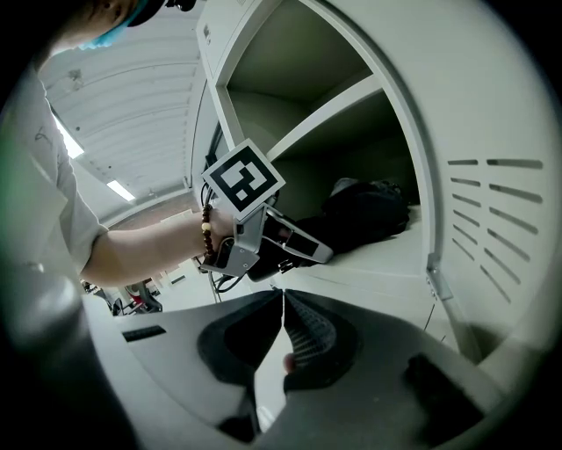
1. Which is nearest the camera out of the point at (184, 149) and the point at (297, 148)?
the point at (297, 148)
2. How far does the camera sit from the point at (310, 174)?
0.382 meters
3. distance from the point at (242, 263) to the point at (239, 148)?
0.137 meters
4. hey which is further back, the point at (239, 148) or the point at (242, 263)
the point at (242, 263)
5. does the point at (308, 163) sit closer to the lens than the point at (340, 108) does
True or false?
false
